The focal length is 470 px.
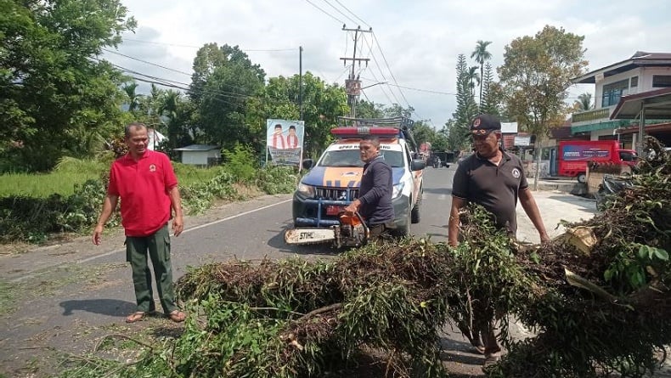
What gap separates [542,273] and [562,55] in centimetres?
2128

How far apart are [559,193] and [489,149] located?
61.3 ft

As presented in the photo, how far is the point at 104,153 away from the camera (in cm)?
2655

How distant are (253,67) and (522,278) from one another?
62550 millimetres

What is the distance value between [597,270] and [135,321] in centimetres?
406

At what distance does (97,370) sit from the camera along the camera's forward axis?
10.4 ft

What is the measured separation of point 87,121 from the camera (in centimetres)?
862

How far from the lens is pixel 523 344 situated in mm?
2807

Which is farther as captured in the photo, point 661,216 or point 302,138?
point 302,138

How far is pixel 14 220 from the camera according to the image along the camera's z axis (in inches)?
347

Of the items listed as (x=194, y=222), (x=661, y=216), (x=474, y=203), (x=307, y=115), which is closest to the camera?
(x=661, y=216)

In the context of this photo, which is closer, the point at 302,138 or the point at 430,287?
the point at 430,287

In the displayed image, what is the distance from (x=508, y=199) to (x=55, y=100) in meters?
7.76

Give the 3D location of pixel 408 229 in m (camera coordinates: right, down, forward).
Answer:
(1.26, 0.70, 8.08)

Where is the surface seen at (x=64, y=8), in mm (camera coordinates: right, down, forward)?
(-4722, -3158, 8234)

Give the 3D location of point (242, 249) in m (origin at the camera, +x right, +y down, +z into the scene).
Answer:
(-1.63, 1.06, 8.26)

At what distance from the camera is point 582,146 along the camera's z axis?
2636 cm

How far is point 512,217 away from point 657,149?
1.23m

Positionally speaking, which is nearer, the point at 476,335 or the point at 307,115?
the point at 476,335

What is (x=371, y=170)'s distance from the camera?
5.25 metres

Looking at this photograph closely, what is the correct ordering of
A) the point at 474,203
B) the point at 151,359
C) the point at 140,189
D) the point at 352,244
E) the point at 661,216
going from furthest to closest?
the point at 352,244 > the point at 140,189 > the point at 474,203 > the point at 151,359 > the point at 661,216

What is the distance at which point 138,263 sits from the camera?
4676 millimetres

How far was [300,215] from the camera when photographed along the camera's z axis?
8.08 meters
